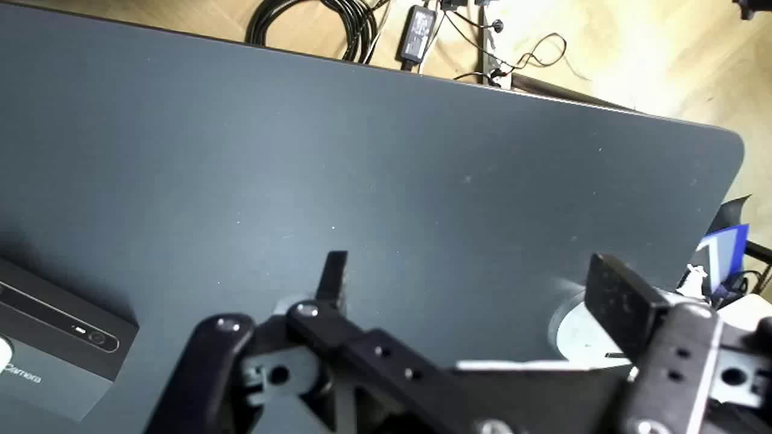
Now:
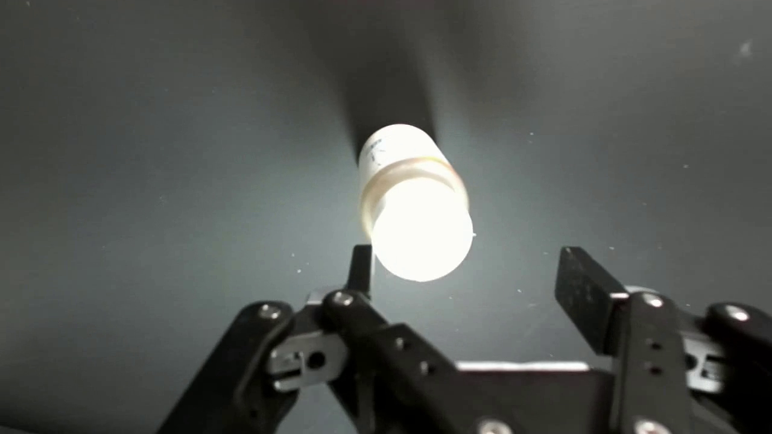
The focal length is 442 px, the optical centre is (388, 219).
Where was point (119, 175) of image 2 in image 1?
[161, 148]
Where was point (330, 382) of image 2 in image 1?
on the gripper
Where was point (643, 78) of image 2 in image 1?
[426, 178]
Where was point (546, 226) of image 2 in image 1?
[370, 233]
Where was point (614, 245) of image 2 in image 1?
[400, 250]
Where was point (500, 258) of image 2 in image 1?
[344, 243]
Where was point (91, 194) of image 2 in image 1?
[141, 153]
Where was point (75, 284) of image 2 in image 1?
[109, 196]
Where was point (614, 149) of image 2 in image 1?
[408, 205]
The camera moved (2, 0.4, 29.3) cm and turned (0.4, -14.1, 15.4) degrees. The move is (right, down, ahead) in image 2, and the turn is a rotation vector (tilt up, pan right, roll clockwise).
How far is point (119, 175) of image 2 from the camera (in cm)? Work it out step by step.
Match in image 1: (161, 148)
Lens distortion: small
Without the rotation = (161, 148) rotated by (-0.4, 14.1, -15.4) degrees = (275, 201)
Parallax in x = 275 - 119 = 156 px
Pixels from centre = 275 - 388 = -113 px
Depth = (focal length * move right - pixels from centre * move ahead) / parallax = (442 * 2 - (-113) * 29.3) / 156 = (884 - (-3310.9)) / 156 = 4194.9 / 156 = 26.9 cm
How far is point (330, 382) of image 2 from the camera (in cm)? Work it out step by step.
Match in image 1: it moves with the camera, so can't triangulate
Depth by eye: about 12.2 cm
